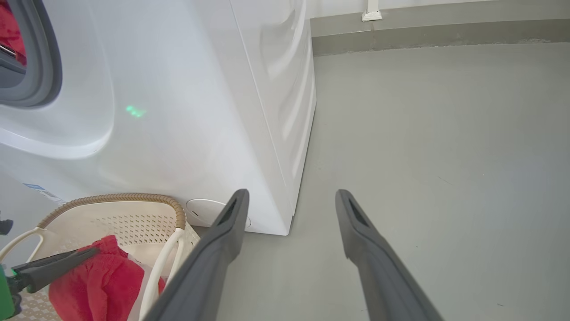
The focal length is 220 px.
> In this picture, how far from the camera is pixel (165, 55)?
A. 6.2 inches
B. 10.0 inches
A
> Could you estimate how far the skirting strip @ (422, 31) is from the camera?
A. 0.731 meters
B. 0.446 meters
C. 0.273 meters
A
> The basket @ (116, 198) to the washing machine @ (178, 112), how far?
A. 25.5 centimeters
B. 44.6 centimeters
A
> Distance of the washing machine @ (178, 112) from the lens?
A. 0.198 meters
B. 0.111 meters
A
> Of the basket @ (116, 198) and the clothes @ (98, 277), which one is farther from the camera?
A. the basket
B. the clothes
A
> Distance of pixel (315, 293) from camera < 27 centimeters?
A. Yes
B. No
B
